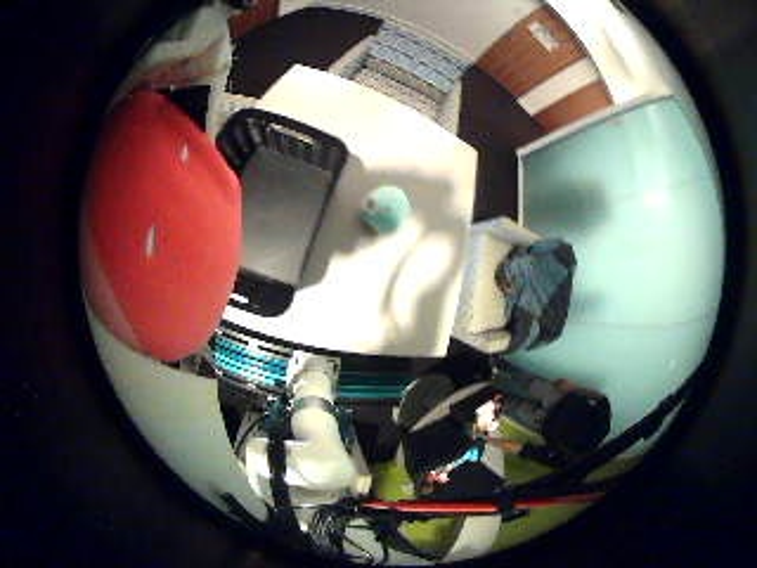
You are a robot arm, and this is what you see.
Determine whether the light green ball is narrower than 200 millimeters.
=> yep
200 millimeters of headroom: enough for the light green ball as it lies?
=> yep
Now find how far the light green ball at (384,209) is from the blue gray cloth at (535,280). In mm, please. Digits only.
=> 1289
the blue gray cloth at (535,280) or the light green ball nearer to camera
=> light green ball
